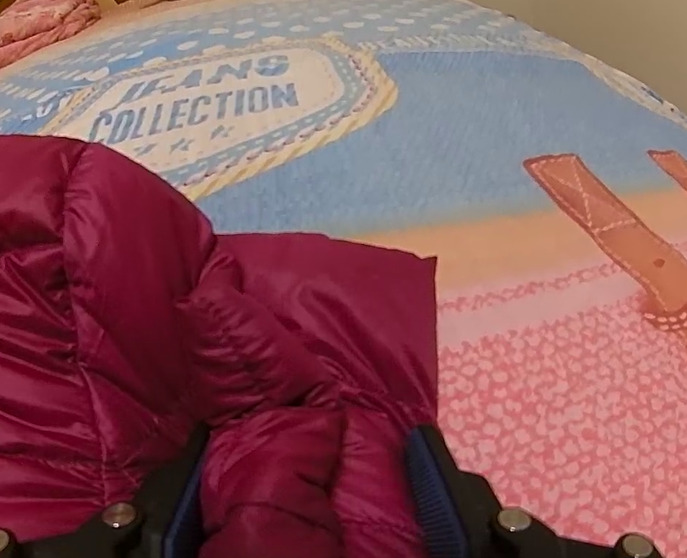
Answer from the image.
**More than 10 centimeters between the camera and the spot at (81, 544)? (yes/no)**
No.

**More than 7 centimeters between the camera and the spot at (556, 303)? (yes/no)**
Yes.

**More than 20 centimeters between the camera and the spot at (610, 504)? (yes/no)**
No.

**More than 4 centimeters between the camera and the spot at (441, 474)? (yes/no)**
Yes.

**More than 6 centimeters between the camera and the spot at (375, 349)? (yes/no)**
Yes.

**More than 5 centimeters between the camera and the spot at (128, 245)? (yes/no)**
Yes.

